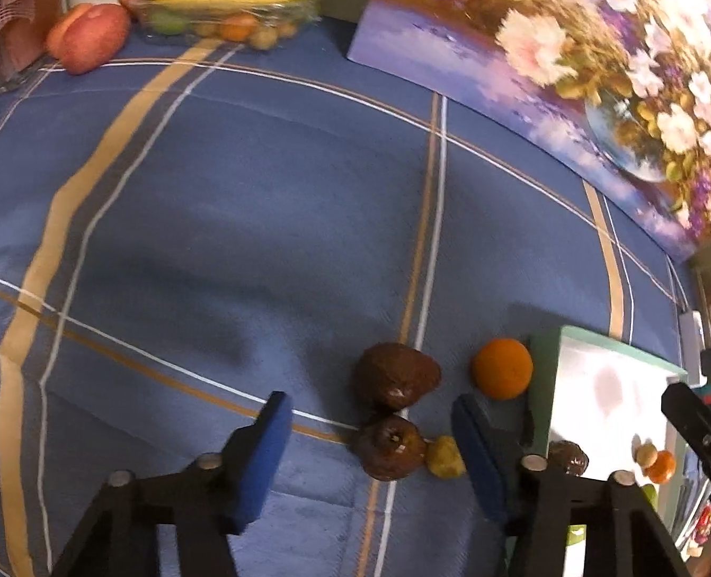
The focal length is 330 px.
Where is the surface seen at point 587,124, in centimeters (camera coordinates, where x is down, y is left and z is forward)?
(-17.9, -24.0, 24.5)

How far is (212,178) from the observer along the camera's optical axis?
0.174 metres

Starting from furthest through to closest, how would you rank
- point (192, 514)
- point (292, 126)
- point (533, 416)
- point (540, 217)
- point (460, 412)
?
point (540, 217), point (292, 126), point (533, 416), point (460, 412), point (192, 514)

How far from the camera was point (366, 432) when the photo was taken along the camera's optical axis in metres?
0.135

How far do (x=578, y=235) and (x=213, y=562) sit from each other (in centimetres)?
33.4

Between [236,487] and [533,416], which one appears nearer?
[236,487]

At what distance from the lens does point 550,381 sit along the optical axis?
164 mm

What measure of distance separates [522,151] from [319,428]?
302mm

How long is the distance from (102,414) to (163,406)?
0.038m

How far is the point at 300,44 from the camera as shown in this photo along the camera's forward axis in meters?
0.245

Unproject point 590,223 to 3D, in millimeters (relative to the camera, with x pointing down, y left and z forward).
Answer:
(-73, -242, 268)

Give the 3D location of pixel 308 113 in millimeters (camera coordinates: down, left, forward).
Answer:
(-127, 35, 210)

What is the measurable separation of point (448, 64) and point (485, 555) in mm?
391

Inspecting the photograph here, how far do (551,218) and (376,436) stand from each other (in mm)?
241

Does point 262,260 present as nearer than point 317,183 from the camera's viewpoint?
Yes

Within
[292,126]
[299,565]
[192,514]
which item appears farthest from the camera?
[292,126]

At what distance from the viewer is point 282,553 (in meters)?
0.120

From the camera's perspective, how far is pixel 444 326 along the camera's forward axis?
18.4 cm

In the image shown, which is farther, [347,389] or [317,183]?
[317,183]

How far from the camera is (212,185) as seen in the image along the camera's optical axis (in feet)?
0.567

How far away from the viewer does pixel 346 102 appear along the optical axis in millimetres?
224

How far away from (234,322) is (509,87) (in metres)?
0.308

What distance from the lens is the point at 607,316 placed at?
22.8cm
